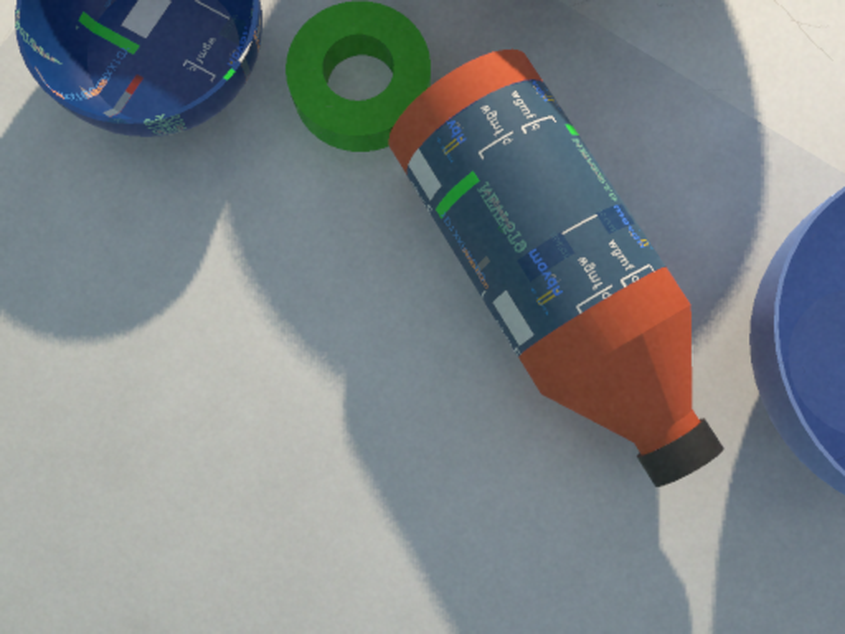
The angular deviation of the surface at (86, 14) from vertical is 43°.
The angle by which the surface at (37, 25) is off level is 80°.
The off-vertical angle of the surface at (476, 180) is 58°.
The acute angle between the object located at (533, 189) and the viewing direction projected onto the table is 29°.
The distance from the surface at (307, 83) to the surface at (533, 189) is 124 mm.
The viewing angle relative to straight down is 11°.
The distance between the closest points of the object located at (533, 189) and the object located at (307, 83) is 12 mm.
